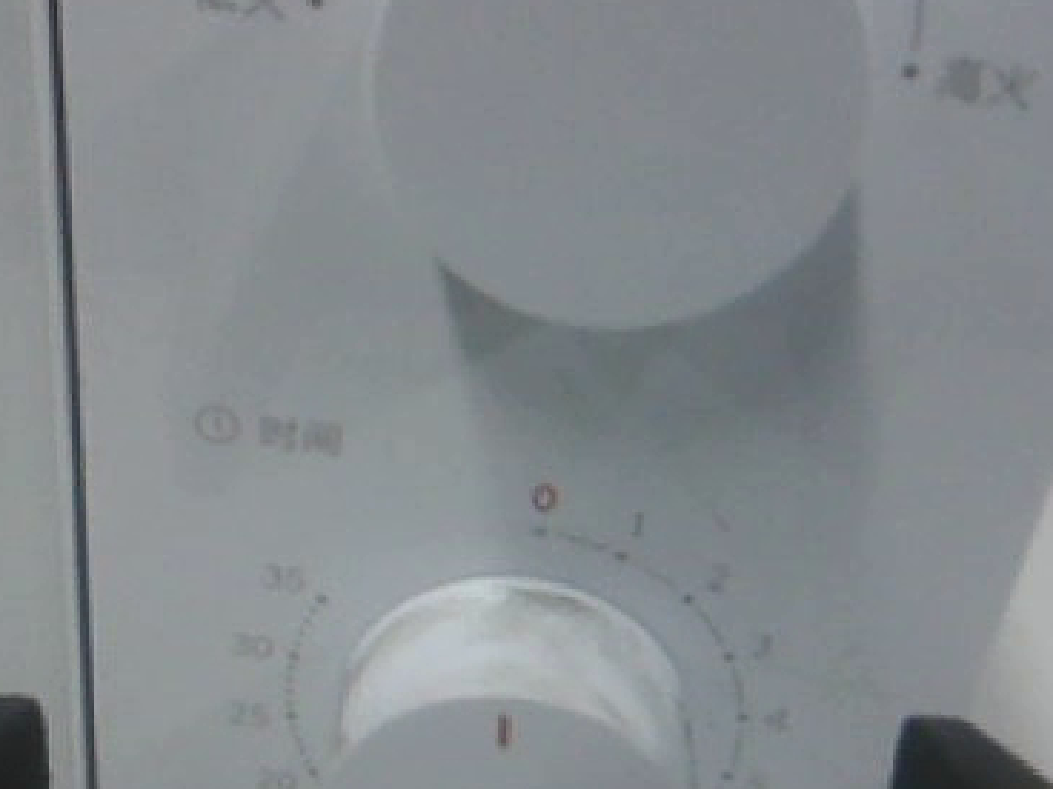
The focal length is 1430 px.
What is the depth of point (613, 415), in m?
0.125
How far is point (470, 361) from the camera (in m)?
0.123
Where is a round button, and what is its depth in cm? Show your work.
Pixel: (633, 112)
Endpoints: (370, 64), (865, 64)
Span in pixels = 865 - 370 = 495 px
Physical span: about 3.4 cm
Distance = focal length * physical span / span in pixels = 1430 * 3.4 / 495 = 9.8 cm
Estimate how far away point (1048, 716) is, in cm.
30.0
